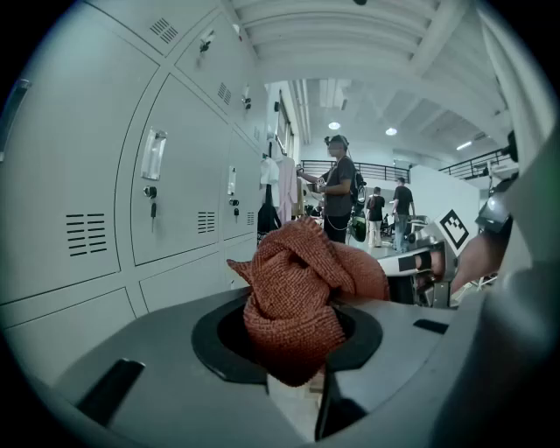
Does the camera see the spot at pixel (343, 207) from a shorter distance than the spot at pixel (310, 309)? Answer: no
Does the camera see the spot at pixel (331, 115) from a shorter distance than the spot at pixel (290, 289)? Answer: no
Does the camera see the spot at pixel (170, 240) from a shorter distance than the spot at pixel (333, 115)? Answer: yes
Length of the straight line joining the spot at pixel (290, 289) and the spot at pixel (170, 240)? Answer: Around 29.1 centimetres.
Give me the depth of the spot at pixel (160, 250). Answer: The spot at pixel (160, 250) sits about 20.9 centimetres away.
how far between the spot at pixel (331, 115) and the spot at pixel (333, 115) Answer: About 12.4 centimetres.
